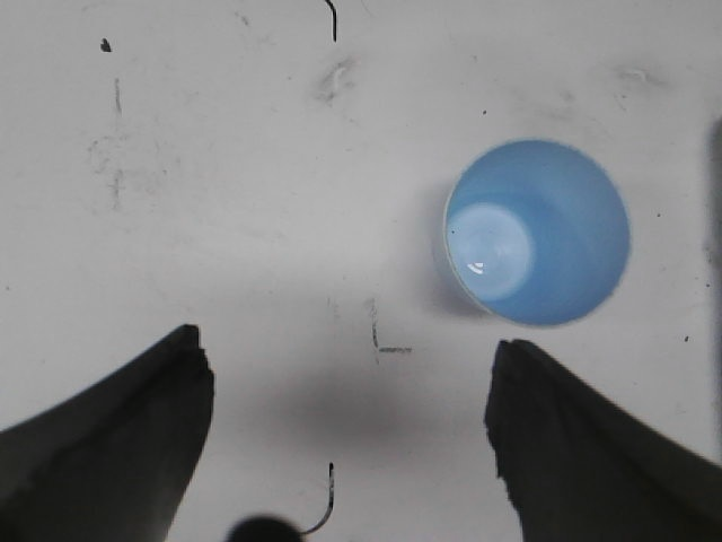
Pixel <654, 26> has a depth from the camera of 32.3 cm.
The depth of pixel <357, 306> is 29.5 cm.
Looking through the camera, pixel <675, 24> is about 32.4 cm away.
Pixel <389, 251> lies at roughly 30.0 cm from the camera.
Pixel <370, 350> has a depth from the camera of 29.2 cm.
